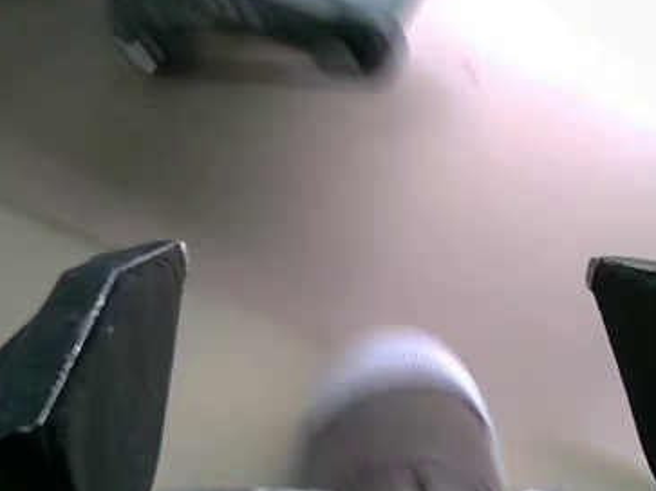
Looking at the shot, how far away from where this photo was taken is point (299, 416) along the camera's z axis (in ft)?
0.772

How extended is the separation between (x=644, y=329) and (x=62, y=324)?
68mm

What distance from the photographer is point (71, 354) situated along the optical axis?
0.065m

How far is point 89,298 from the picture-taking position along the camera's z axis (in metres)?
0.072

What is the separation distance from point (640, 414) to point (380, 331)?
0.553 feet

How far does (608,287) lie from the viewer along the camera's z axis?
0.320 feet

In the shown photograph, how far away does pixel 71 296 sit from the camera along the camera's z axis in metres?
0.073

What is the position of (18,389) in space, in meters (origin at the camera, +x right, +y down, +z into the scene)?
(-0.027, 0.012, 0.061)

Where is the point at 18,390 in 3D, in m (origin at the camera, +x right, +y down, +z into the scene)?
(-0.026, 0.012, 0.061)

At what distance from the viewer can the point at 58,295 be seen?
0.073 metres

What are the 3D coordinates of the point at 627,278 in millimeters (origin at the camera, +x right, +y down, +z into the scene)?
(39, 4, 91)

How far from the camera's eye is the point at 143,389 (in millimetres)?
82

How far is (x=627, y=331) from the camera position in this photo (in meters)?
0.092

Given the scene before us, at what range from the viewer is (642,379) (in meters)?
0.089
